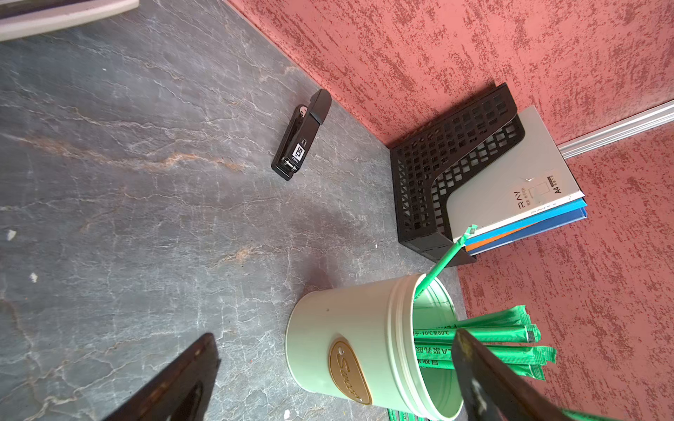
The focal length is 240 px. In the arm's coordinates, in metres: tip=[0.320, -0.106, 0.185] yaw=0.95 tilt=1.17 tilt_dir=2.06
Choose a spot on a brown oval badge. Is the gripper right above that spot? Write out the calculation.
Brown oval badge: at (347, 376)
Spot straight below the gripper: (185, 346)
Offset right in the image: about 0.109 m
Offset up in the image: about -0.022 m
Image right, in the arm's axes = (cos(yaw), sin(yaw)) = (cos(0.95), sin(0.95)) = (0.582, 0.813)
Image up, in the arm's axes = (-sin(yaw), cos(yaw)) = (-0.813, 0.582)
Move = offset right * image right + offset up * image up = 0.109 * (0.582, 0.813) + (-0.022) * (-0.813, 0.582) = (0.081, 0.076) m
Goal = tip + move = (0.320, -0.106) + (0.081, 0.076) = (0.401, -0.030) m
Distance to move = sqrt(0.081^2 + 0.076^2) = 0.111 m
Lined up (within 0.02 m)? 0.111 >= 0.02, so no
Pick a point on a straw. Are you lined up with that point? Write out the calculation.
Straw: at (455, 250)
Spot straight below the gripper: (185, 346)
Offset right in the image: about 0.134 m
Offset up in the image: about 0.067 m
Image right, in the arm's axes = (cos(yaw), sin(yaw)) = (cos(0.95), sin(0.95)) = (0.582, 0.813)
Image up, in the arm's axes = (-sin(yaw), cos(yaw)) = (-0.813, 0.582)
Move = offset right * image right + offset up * image up = 0.134 * (0.582, 0.813) + 0.067 * (-0.813, 0.582) = (0.024, 0.148) m
Goal = tip + move = (0.320, -0.106) + (0.024, 0.148) = (0.344, 0.042) m
Distance to move = sqrt(0.024^2 + 0.148^2) = 0.150 m
Lined up (within 0.02 m)? 0.150 >= 0.02, so no
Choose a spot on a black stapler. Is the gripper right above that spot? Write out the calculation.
Black stapler: at (310, 116)
Spot straight below the gripper: (185, 346)
Offset right in the image: about 0.073 m
Offset up in the image: about 0.277 m
Image right, in the arm's axes = (cos(yaw), sin(yaw)) = (cos(0.95), sin(0.95)) = (0.582, 0.813)
Image up, in the arm's axes = (-sin(yaw), cos(yaw)) = (-0.813, 0.582)
Move = offset right * image right + offset up * image up = 0.073 * (0.582, 0.813) + 0.277 * (-0.813, 0.582) = (-0.183, 0.221) m
Goal = tip + move = (0.320, -0.106) + (-0.183, 0.221) = (0.137, 0.115) m
Distance to move = sqrt((-0.183)^2 + 0.221^2) = 0.287 m
Lined up (within 0.02 m)? 0.287 >= 0.02, so no
